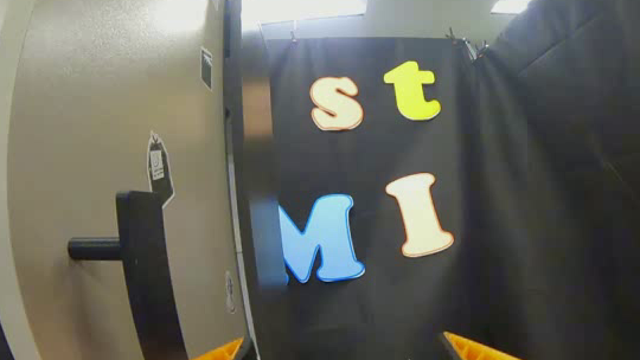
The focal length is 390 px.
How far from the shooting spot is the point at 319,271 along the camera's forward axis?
107.9 centimetres

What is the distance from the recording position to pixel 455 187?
1.139 m

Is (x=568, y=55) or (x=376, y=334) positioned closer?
(x=568, y=55)

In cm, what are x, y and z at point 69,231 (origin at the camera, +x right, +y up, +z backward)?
(-10.3, -2.4, -13.1)

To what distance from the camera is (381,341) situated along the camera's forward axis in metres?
0.998

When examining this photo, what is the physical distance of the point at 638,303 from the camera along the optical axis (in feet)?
1.754

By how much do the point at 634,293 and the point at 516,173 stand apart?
54.5 centimetres

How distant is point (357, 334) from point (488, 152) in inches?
29.52

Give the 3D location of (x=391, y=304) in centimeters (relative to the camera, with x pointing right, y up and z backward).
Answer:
(20.4, -41.2, -103.2)

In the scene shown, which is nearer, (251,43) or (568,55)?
(251,43)

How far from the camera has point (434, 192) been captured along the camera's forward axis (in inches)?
44.87

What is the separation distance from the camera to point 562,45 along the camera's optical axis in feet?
2.484

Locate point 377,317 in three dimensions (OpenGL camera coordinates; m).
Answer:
(0.162, -0.454, -1.024)

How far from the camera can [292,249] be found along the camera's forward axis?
1.101 m

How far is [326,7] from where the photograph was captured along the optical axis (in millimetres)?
2729

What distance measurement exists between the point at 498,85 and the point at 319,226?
2.557 ft

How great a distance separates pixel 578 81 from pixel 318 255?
0.886 meters

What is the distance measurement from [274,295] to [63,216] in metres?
0.409

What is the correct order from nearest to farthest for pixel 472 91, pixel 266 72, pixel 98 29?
1. pixel 98 29
2. pixel 266 72
3. pixel 472 91

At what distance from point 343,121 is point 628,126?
0.859 meters

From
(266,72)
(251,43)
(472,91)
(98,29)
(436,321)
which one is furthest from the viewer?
(472,91)

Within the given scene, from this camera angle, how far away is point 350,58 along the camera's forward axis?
51.80 inches
